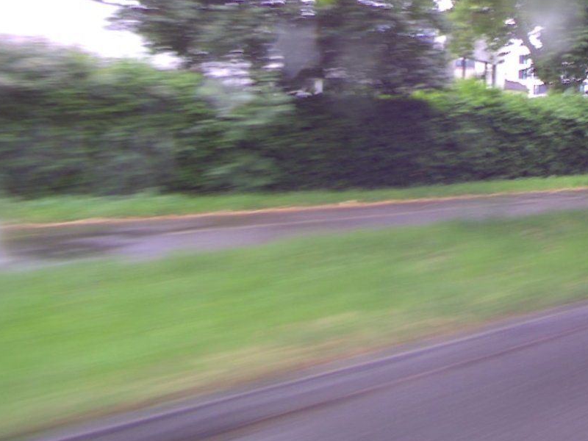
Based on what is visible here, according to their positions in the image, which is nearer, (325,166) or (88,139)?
(88,139)

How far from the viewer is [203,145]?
15.9 m

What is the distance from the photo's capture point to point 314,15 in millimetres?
16145

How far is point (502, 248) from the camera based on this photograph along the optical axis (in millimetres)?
8180

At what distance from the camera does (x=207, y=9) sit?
1805 cm

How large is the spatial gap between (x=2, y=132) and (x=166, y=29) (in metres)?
6.23

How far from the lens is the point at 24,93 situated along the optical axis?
1360 centimetres

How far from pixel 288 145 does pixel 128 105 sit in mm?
3768

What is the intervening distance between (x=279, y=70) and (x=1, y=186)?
6241 millimetres

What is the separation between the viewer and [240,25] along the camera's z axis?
1624 centimetres

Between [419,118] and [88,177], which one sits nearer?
[88,177]

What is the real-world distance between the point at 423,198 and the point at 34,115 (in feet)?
24.6

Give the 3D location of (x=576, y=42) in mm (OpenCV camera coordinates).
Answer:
(10389, -6255, 25266)

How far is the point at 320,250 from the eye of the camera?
8048 mm

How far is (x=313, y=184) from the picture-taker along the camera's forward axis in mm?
17631

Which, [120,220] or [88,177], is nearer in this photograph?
[120,220]

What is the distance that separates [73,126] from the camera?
1417 cm

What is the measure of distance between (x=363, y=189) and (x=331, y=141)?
265cm

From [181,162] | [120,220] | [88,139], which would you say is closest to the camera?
[120,220]

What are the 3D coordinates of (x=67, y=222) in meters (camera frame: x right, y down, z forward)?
(-3.25, -0.01, 11.56)

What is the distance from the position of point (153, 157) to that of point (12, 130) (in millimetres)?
2564

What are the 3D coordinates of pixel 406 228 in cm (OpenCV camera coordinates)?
(146, 10, 947)

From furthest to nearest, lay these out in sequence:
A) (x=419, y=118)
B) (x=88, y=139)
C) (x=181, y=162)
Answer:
(x=419, y=118) → (x=181, y=162) → (x=88, y=139)
